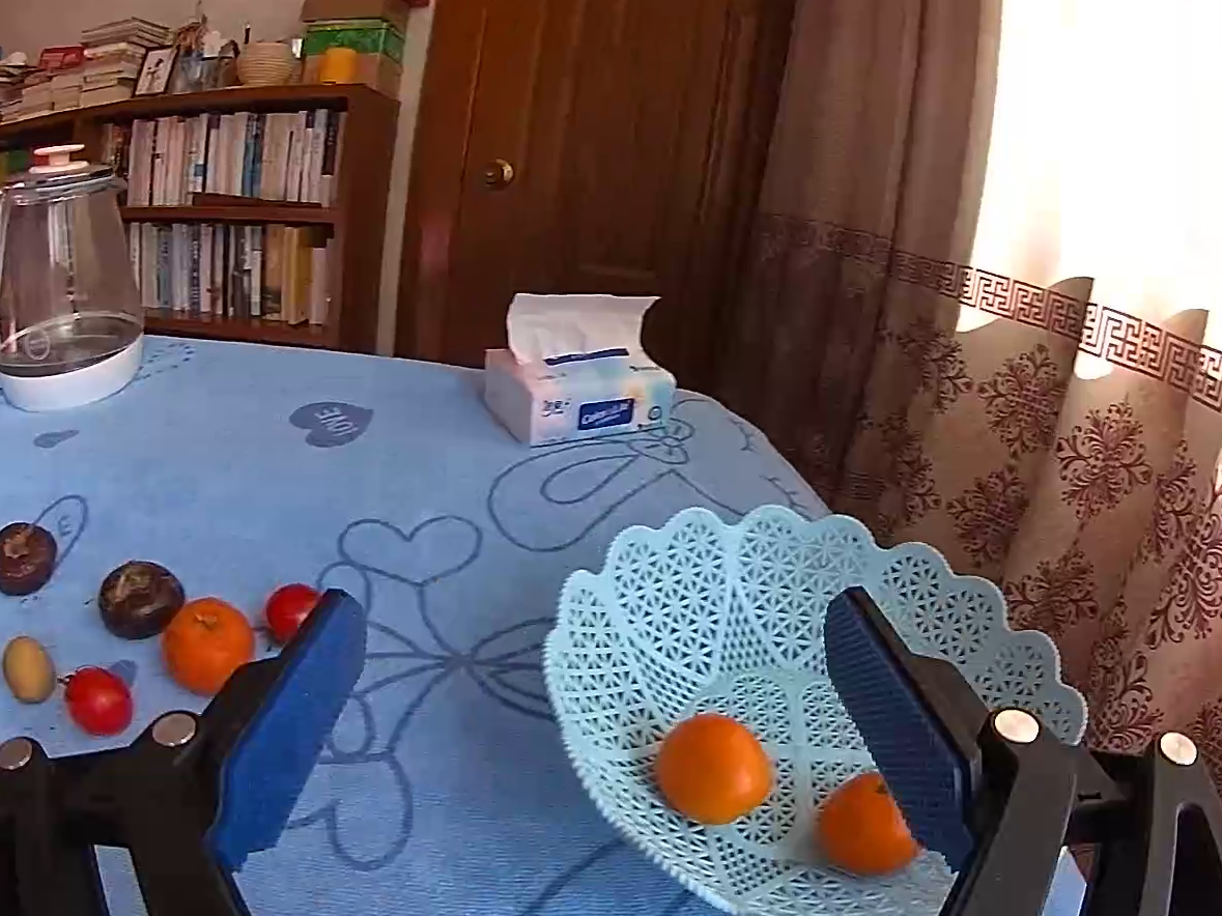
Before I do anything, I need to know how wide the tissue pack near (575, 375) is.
~142 mm
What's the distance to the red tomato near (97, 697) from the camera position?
~165 mm
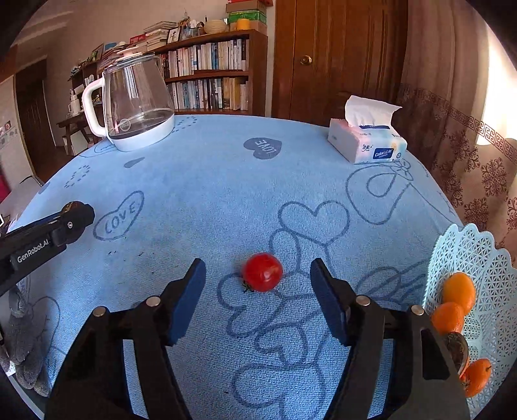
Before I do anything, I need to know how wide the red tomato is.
~28 mm
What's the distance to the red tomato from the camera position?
~132 mm
